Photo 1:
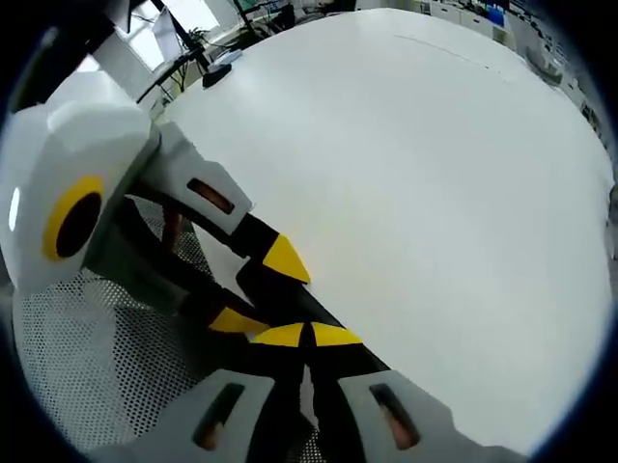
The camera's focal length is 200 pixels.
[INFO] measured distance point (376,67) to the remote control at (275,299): 349 millimeters.
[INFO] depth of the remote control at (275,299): 141 millimeters.
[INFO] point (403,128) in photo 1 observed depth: 174 millimeters.
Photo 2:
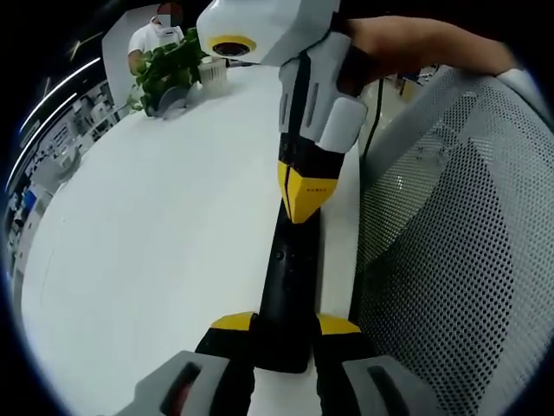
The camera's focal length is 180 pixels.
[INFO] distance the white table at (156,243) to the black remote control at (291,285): 144 millimeters.
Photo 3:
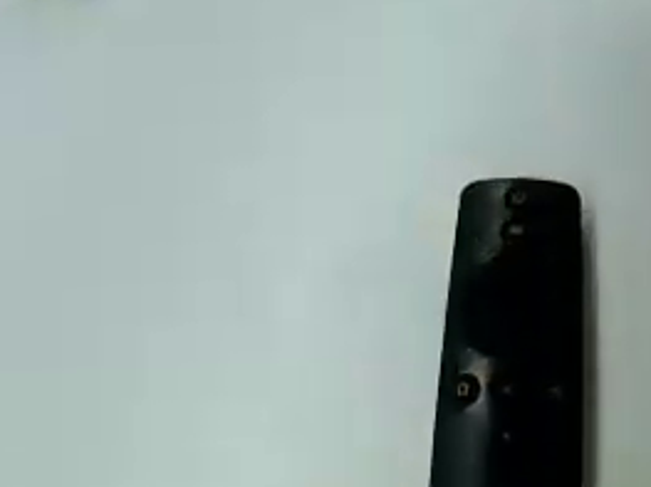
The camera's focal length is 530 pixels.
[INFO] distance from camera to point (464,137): 182 millimeters.
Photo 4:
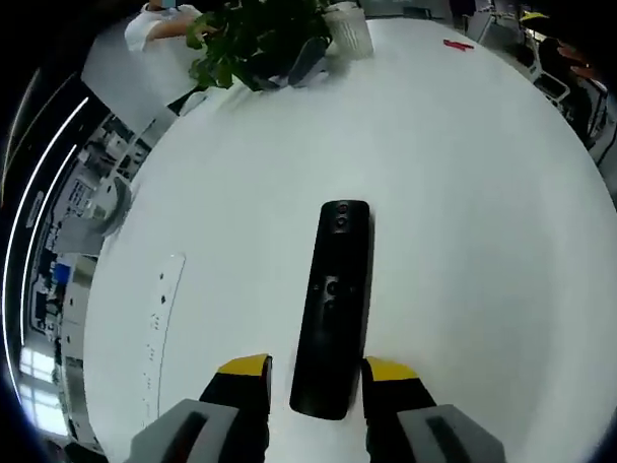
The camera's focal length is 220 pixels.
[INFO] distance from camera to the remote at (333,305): 126 millimeters.
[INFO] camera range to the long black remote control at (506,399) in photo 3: 109 millimeters.
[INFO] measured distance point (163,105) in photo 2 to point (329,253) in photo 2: 540 millimeters.
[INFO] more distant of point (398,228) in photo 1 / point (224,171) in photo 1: Point (398,228) in photo 1.
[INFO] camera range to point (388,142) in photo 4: 196 millimeters.
